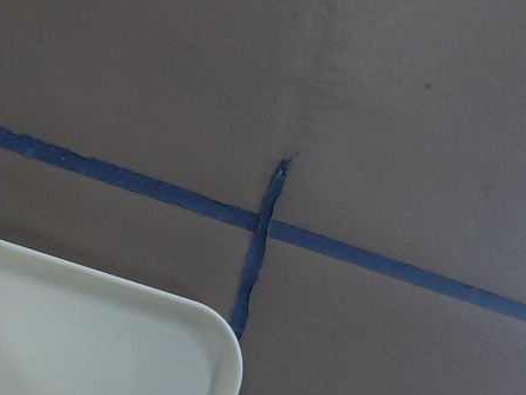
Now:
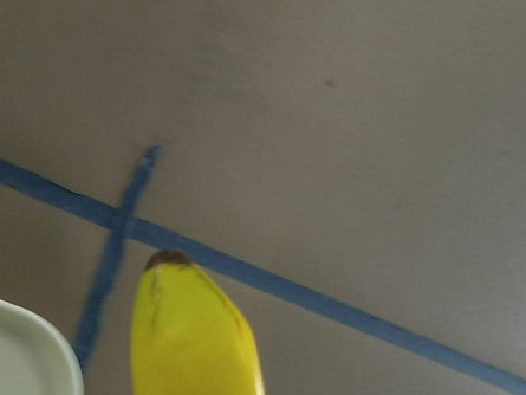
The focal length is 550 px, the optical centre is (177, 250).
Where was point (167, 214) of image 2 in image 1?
[298, 215]
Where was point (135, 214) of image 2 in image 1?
[273, 217]
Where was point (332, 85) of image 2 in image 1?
[430, 88]
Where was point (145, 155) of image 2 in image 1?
[279, 167]
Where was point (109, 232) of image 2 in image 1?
[253, 234]
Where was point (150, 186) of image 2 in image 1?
[283, 193]
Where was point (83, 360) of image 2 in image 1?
[241, 336]
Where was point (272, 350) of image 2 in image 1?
[386, 320]
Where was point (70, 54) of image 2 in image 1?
[215, 89]
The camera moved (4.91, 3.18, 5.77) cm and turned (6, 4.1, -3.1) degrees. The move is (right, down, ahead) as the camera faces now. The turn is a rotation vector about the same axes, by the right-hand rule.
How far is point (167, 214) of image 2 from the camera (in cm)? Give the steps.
Match in image 1: (298, 215)
Lens distortion: small
Corrected for the turn = (298, 215) rotated by (-6, -4.1, 3.1) degrees = (257, 278)
Disparity in x = 257 - 167 = 90 px
Pixels from centre = 257 - 177 = 80 px
Depth = (focal length * move right - pixels from centre * move ahead) / disparity = (550 * 4.91 - 80 * 5.77) / 90 = (2700.5 - 461.6) / 90 = 2238.9 / 90 = 24.9 cm
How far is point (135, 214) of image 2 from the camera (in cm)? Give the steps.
Match in image 1: (273, 217)
Lens distortion: small
Corrected for the turn = (273, 217) rotated by (-6, -4.1, 3.1) degrees = (233, 279)
Disparity in x = 233 - 135 = 98 px
Pixels from centre = 233 - 177 = 56 px
Depth = (focal length * move right - pixels from centre * move ahead) / disparity = (550 * 4.91 - 56 * 5.77) / 98 = (2700.5 - 323.12) / 98 = 2377.38 / 98 = 24.3 cm
